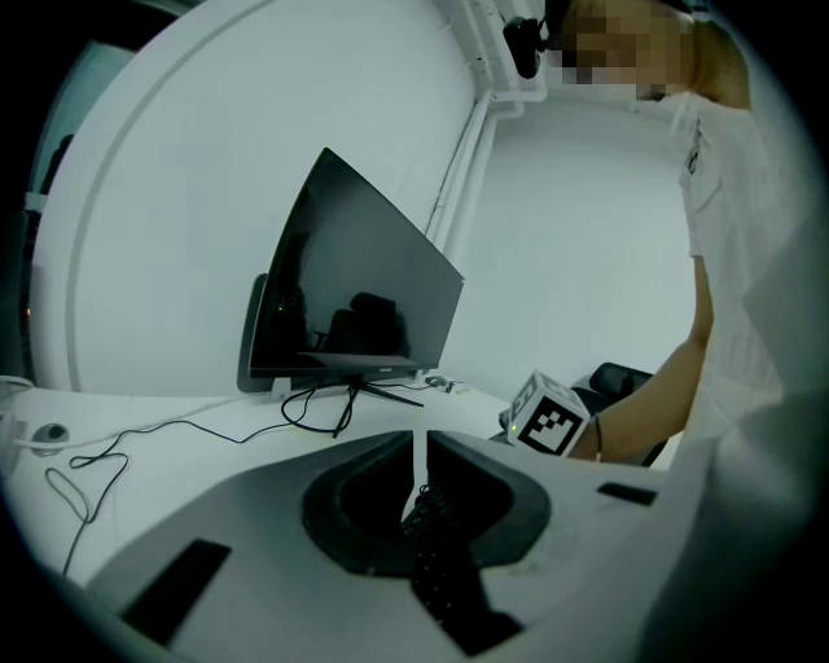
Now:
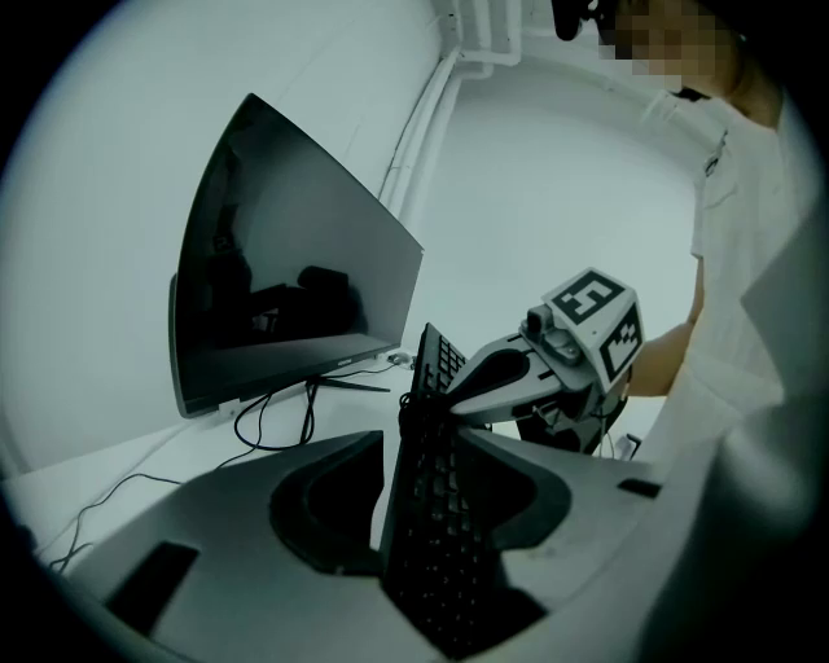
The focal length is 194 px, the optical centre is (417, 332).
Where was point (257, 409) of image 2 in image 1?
[302, 398]
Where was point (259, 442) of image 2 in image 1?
[300, 420]
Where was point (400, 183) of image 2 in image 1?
[445, 220]
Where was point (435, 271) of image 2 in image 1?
[476, 301]
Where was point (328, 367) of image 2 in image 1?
[370, 370]
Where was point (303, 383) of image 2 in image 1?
[346, 387]
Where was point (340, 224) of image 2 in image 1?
[391, 254]
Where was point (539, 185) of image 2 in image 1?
[576, 217]
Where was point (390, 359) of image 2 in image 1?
[427, 380]
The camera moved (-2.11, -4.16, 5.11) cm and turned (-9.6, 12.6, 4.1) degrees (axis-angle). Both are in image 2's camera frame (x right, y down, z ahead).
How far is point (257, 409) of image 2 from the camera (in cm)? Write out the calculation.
In image 1: (302, 398)
Lens distortion: too large to triangulate
Depth by eye ≈ 31.4 cm
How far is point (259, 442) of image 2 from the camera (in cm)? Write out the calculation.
In image 1: (300, 420)
Lens distortion: too large to triangulate
Depth by eye ≈ 25.0 cm
